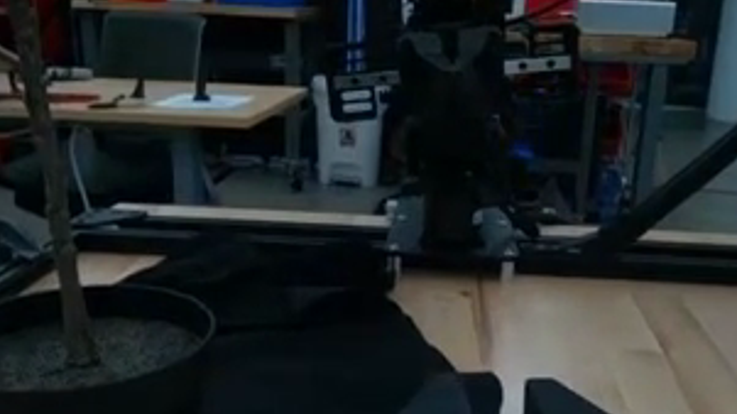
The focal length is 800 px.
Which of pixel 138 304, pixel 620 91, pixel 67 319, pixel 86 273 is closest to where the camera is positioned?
pixel 67 319

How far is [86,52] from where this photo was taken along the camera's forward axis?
515.2 cm

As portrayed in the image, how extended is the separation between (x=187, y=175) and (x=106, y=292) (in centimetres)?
244.2

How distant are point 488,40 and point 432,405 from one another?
508mm

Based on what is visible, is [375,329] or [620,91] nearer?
[375,329]

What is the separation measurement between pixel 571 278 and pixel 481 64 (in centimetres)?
28.0

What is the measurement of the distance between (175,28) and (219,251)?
2.647 m

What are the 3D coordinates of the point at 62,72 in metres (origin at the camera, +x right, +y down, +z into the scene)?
(-1.180, -0.513, 3.225)

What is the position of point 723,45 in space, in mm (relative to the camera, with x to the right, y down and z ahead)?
(2300, -1044, 5079)

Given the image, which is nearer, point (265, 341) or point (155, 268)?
point (265, 341)

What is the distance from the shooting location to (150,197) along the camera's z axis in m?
2.905

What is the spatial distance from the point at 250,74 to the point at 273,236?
5077mm

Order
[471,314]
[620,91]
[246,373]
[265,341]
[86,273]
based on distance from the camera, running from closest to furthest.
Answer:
[246,373] < [265,341] < [471,314] < [86,273] < [620,91]

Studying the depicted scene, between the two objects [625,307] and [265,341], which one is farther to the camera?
[625,307]

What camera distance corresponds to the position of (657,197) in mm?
768

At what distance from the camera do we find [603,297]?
28.26 inches

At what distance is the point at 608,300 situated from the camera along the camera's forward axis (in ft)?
2.333

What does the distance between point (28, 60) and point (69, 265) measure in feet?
0.295

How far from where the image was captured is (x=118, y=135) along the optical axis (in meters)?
2.915

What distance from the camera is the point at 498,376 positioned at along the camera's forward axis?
56.0 centimetres

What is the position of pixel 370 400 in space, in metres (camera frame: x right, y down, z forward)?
(0.002, 0.125, 0.505)

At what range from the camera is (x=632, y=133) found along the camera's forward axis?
3.112 m

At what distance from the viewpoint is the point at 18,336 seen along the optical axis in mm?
398
